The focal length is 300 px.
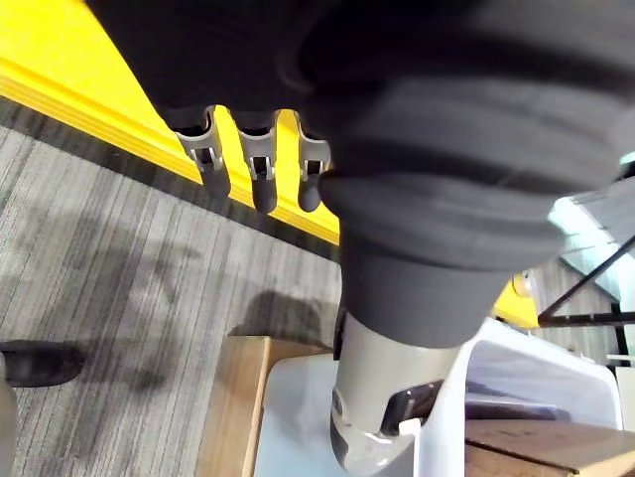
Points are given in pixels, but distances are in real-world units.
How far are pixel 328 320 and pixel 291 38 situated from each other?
0.712 metres

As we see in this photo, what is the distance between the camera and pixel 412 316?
7.3 cm

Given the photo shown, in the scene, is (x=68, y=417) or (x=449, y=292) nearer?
(x=449, y=292)

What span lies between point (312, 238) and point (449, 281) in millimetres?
694

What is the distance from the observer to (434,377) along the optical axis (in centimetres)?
9.1

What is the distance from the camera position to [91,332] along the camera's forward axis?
18.73 inches

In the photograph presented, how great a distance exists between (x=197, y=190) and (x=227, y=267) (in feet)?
0.557

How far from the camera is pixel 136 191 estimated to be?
0.549 m

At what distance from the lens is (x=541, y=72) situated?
46 millimetres

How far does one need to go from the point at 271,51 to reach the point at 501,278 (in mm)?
75

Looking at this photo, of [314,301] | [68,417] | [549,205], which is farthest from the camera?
[314,301]

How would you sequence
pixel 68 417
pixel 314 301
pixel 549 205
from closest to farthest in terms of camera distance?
pixel 549 205 < pixel 68 417 < pixel 314 301

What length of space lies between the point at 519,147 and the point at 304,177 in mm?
134

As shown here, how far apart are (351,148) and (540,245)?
4.5 centimetres

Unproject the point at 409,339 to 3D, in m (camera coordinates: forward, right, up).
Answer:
(0.077, 0.022, -0.023)

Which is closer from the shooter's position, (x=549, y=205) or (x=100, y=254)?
(x=549, y=205)

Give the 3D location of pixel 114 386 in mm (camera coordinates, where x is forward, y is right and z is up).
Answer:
(479, -335, -218)

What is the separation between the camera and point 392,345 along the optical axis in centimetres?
8.0

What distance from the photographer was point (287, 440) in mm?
419

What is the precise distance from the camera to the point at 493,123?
0.162 feet

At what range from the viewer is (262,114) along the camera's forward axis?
120 millimetres

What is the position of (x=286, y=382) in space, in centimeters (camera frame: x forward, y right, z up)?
(45.3, -5.9, -20.1)
